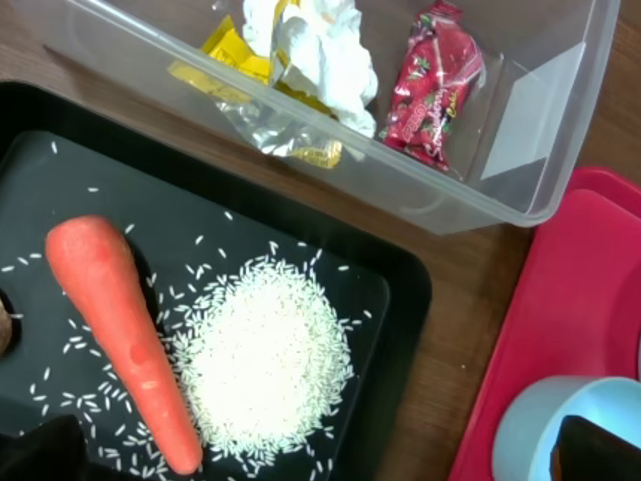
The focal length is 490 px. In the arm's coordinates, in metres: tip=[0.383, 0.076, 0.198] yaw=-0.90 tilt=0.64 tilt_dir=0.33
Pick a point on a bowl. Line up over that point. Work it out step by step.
Bowl: pixel (613, 401)
Spot straight below the gripper: (238, 370)
Error right in the image ≈ 0.247 m
Error up in the image ≈ -0.020 m
Image right, in the arm's axes = (cos(yaw), sin(yaw)) = (cos(-0.90), sin(-0.90)) = (0.622, -0.783)
Image up, in the arm's axes = (-sin(yaw), cos(yaw)) = (0.783, 0.622)
Move = error right × image right + error up × image up = 0.247 × (0.622, -0.783) + (-0.020) × (0.783, 0.622) = (0.138, -0.206) m
Target = tip + move = (0.383, 0.076) + (0.138, -0.206) = (0.521, -0.130) m
Distance to move = √(0.138² + (-0.206)²) = 0.248 m
Lined up to begin with (within 0.02 m)? 0.248 ≥ 0.02, so no
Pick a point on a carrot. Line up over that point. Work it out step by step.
Carrot: pixel (87, 246)
Spot straight below the gripper: (238, 370)
Error right in the image ≈ -0.082 m
Error up in the image ≈ 0.064 m
Image right, in the arm's axes = (cos(yaw), sin(yaw)) = (cos(-0.90), sin(-0.90)) = (0.622, -0.783)
Image up, in the arm's axes = (-sin(yaw), cos(yaw)) = (0.783, 0.622)
Move = error right × image right + error up × image up = -0.082 × (0.622, -0.783) + 0.064 × (0.783, 0.622) = (-0.001, 0.104) m
Target = tip + move = (0.383, 0.076) + (-0.001, 0.104) = (0.382, 0.180) m
Distance to move = √((-0.001)² + 0.104²) = 0.104 m
Lined up to begin with (within 0.02 m)? 0.104 ≥ 0.02, so no
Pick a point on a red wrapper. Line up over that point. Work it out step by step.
Red wrapper: pixel (444, 57)
Spot straight below the gripper: (238, 370)
Error right in the image ≈ 0.124 m
Error up in the image ≈ 0.204 m
Image right, in the arm's axes = (cos(yaw), sin(yaw)) = (cos(-0.90), sin(-0.90)) = (0.622, -0.783)
Image up, in the arm's axes = (-sin(yaw), cos(yaw)) = (0.783, 0.622)
Move = error right × image right + error up × image up = 0.124 × (0.622, -0.783) + 0.204 × (0.783, 0.622) = (0.237, 0.030) m
Target = tip + move = (0.383, 0.076) + (0.237, 0.030) = (0.620, 0.106) m
Distance to move = √(0.237² + 0.030²) = 0.239 m
Lined up to begin with (within 0.02 m)? 0.239 ≥ 0.02, so no
